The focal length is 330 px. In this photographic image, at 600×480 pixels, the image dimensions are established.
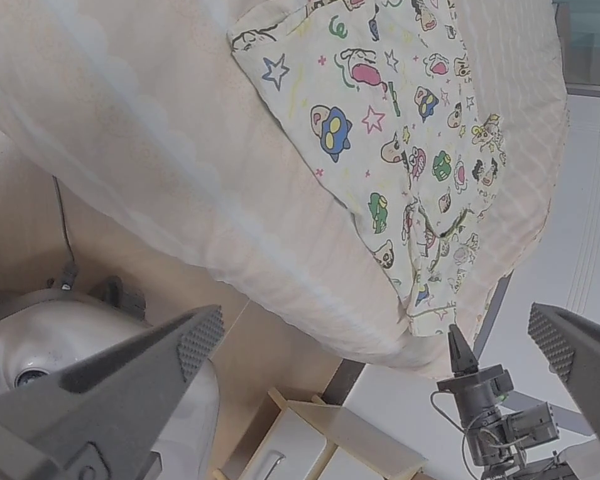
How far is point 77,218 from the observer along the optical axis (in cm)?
55.3

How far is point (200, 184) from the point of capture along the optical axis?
0.23 meters

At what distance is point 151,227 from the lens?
10.35 inches

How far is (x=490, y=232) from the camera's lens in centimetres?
69.9

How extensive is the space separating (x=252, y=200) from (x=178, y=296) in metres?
0.56

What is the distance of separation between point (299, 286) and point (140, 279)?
466 millimetres

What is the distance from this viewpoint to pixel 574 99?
1.10 m

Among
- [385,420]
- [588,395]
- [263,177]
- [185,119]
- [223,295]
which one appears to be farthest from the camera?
[385,420]

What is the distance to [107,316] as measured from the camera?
440 mm

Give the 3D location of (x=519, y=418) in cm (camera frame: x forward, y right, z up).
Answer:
(36.3, 27.2, -26.0)

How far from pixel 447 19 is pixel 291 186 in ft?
1.08

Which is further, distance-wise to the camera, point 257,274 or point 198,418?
point 198,418

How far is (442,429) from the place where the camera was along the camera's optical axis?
0.98 metres

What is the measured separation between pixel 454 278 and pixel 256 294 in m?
0.42

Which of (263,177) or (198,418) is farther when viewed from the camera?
(198,418)

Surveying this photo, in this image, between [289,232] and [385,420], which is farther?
[385,420]

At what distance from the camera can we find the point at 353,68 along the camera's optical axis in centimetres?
25.0

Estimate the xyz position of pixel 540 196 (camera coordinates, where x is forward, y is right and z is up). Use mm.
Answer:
(749, 665, 90)

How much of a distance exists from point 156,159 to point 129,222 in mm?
87

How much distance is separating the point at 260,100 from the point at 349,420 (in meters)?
1.10

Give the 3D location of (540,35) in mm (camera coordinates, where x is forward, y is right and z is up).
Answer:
(736, 787, 650)

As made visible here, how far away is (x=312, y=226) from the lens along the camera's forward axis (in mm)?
309

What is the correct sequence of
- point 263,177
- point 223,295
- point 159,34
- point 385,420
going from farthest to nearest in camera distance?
1. point 385,420
2. point 223,295
3. point 263,177
4. point 159,34
